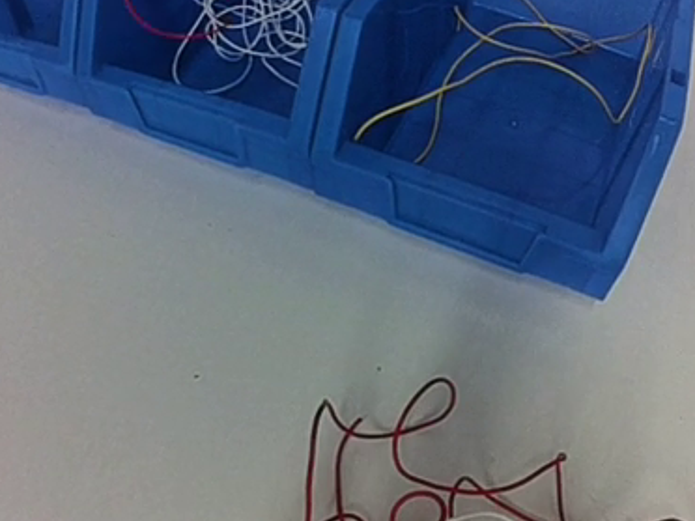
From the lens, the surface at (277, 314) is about 12.4 inches away.
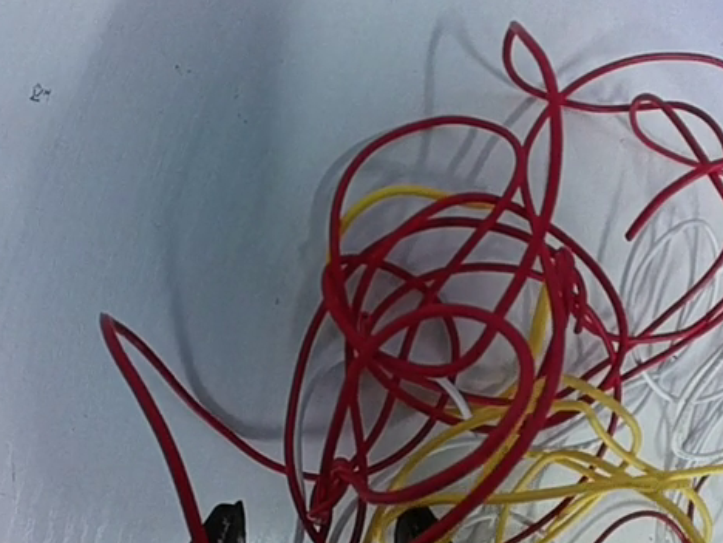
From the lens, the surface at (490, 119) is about 4.6 inches away.
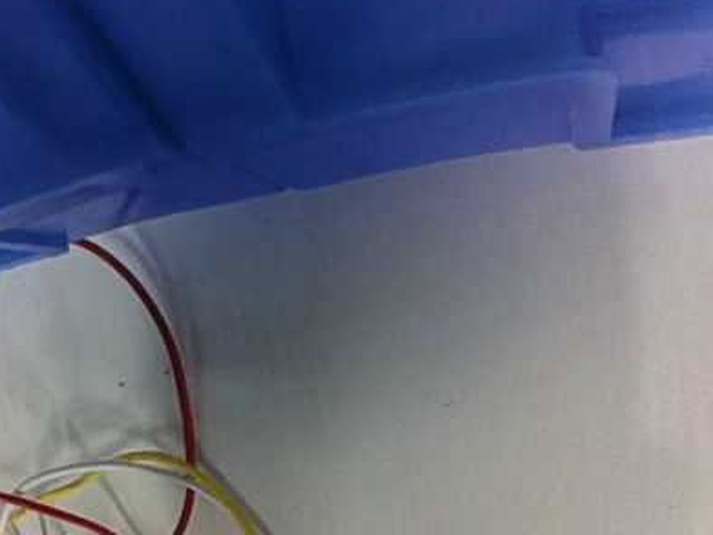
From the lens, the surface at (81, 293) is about 5.0 inches away.
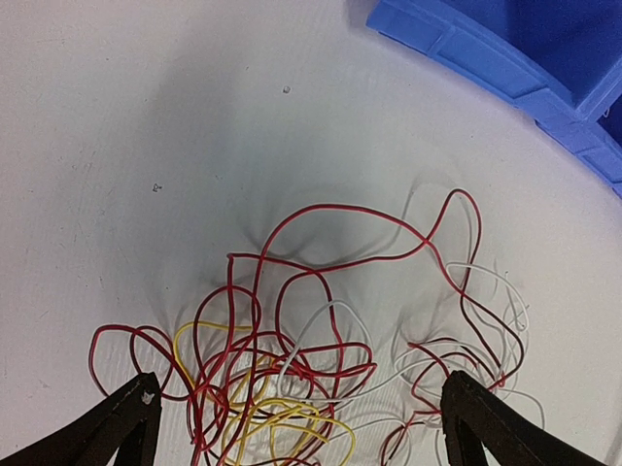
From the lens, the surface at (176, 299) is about 6.3 inches away.
